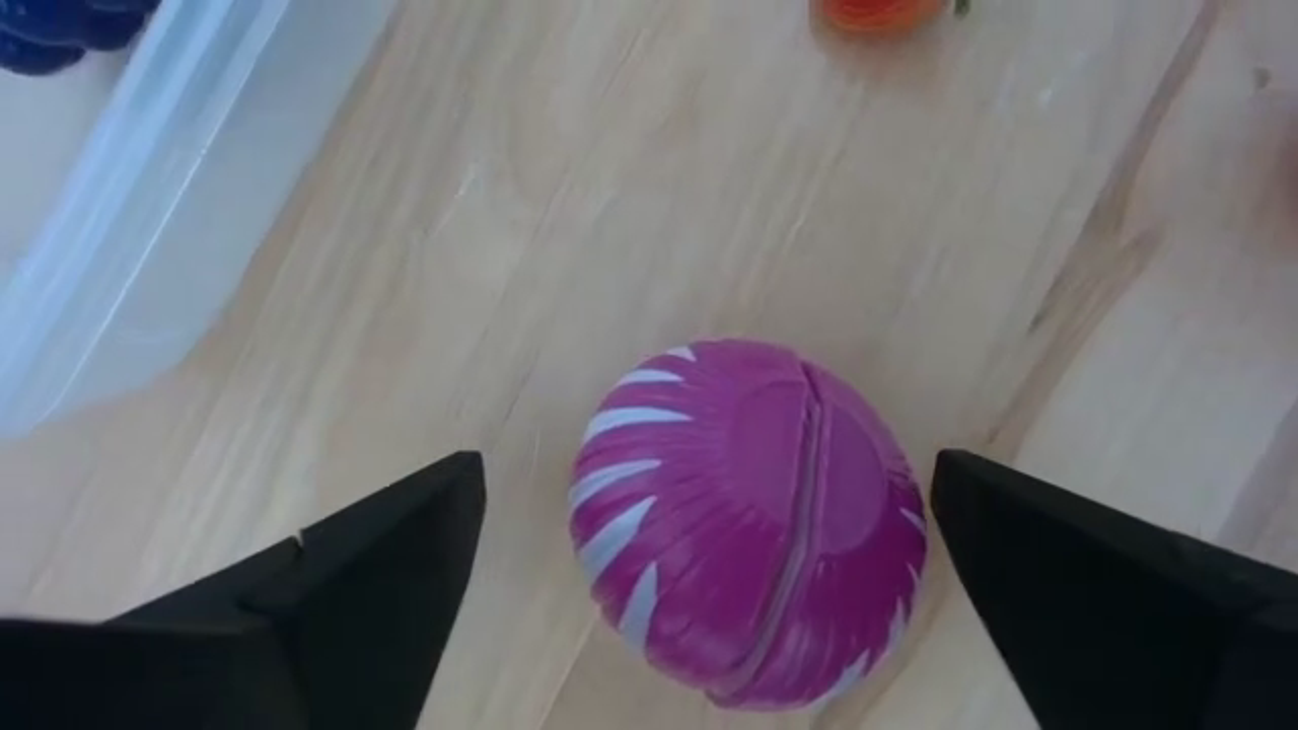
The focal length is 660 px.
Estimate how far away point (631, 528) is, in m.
0.09
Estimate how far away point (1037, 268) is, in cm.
12.3
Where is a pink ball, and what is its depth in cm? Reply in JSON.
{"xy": [745, 503], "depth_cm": 9.2}
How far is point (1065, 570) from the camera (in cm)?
7.7
